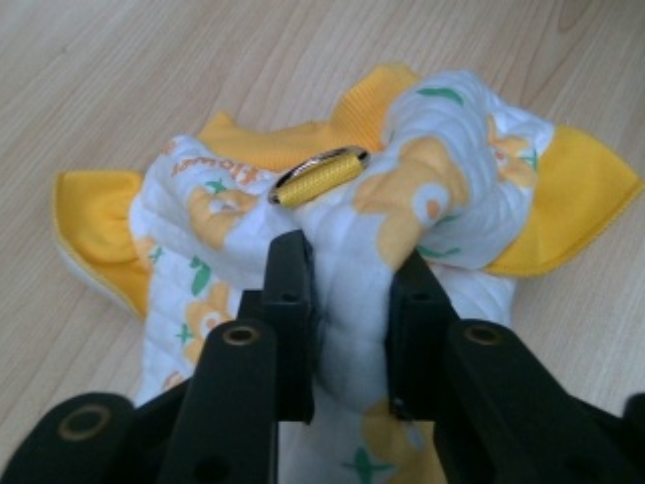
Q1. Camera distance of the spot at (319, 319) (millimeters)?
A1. 89 millimeters

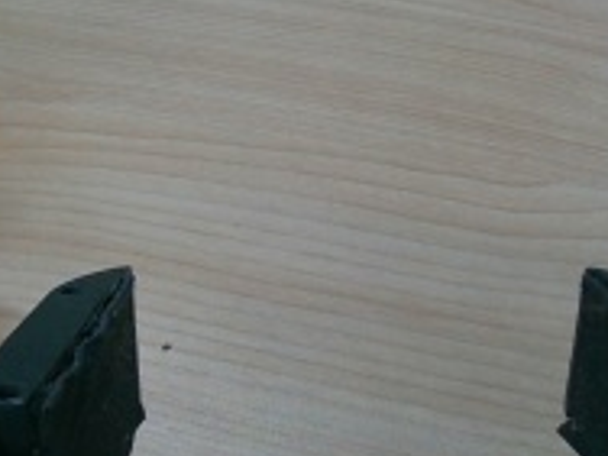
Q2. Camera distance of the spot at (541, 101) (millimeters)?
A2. 218 millimeters

